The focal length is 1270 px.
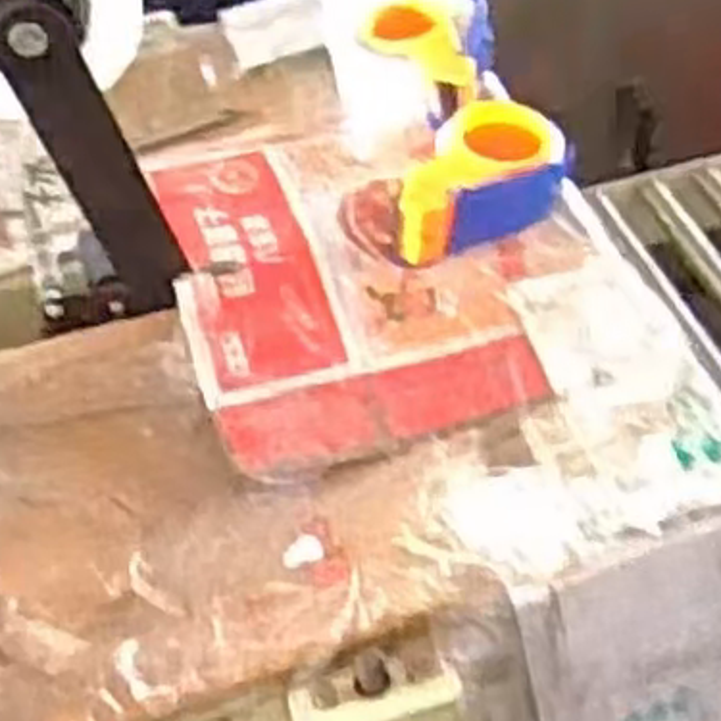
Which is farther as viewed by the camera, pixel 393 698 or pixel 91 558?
pixel 91 558

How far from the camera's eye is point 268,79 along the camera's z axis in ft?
3.748

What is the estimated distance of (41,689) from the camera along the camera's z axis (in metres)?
0.731

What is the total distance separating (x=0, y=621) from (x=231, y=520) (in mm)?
157

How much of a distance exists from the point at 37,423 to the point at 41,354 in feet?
0.185

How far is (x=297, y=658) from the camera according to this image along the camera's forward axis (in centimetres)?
73.2

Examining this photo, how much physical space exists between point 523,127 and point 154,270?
0.290 m

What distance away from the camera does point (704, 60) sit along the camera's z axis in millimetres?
1860

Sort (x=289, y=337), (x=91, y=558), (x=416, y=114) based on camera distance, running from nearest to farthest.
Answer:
(x=91, y=558)
(x=289, y=337)
(x=416, y=114)

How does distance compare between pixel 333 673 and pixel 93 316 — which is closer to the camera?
pixel 333 673

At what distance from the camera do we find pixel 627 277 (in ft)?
2.973

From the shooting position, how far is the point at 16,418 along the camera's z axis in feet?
2.901

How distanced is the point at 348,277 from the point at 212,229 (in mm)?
107

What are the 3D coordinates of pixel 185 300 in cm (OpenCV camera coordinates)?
(-12.3, -4.1, 90.6)

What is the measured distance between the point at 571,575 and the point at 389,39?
1.684 ft

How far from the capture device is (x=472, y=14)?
41.16 inches

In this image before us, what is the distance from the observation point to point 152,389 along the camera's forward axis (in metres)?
0.897

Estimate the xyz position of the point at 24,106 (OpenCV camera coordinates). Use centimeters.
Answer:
(-20.2, -15.1, 78.4)

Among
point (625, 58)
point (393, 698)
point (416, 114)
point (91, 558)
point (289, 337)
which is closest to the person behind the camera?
point (393, 698)

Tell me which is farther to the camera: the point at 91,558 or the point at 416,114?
the point at 416,114

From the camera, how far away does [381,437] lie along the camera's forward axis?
877mm

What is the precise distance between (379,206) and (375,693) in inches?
15.18

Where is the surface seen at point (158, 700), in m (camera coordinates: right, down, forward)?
(-0.116, 0.195, 0.719)
